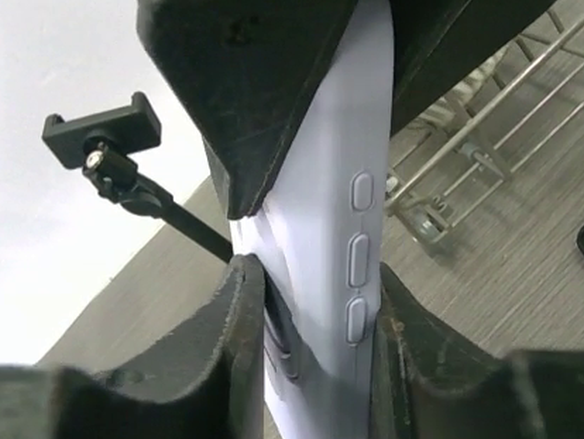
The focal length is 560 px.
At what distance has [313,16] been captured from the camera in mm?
60

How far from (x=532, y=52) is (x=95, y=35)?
449mm

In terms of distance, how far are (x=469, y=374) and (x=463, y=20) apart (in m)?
0.048

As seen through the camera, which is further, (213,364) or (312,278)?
(312,278)

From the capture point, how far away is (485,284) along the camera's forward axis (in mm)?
324

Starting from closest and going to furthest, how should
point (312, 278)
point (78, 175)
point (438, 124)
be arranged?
point (312, 278)
point (438, 124)
point (78, 175)

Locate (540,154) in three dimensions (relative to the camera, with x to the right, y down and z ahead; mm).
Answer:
(162, -42, 347)

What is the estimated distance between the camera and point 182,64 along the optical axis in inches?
2.38

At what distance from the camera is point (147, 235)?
0.729m

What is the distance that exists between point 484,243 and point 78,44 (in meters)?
0.483

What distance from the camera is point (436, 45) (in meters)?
0.079

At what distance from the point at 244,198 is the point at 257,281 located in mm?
23

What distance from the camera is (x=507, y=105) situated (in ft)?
1.285

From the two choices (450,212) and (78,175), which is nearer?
(450,212)

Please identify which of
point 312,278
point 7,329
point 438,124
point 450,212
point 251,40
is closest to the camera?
point 251,40

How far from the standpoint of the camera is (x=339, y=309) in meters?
0.101

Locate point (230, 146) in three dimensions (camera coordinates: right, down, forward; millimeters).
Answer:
(-9, -11, 85)

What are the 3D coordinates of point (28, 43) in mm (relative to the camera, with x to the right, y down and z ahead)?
(-274, -184, 590)

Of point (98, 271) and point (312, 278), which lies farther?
point (98, 271)

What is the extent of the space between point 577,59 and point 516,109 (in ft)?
0.173

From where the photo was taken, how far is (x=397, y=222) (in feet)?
1.325

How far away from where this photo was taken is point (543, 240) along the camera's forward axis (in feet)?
1.023

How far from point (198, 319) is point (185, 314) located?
44.7cm
